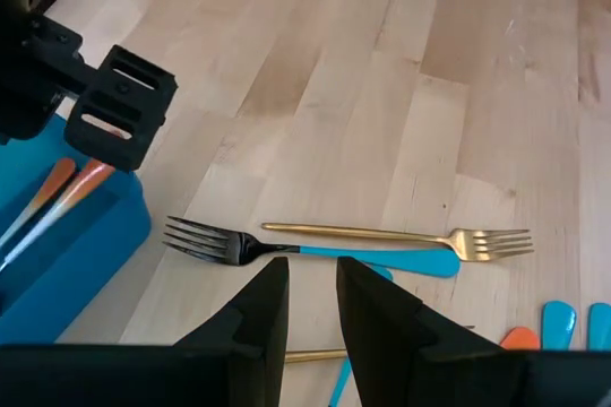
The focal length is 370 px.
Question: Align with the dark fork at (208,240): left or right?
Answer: Left, as far as I can tell.

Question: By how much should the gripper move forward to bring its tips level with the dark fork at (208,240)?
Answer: Approx. 14.1cm.

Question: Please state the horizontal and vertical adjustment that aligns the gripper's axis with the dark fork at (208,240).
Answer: It's 5.9cm left and 5.6cm down.

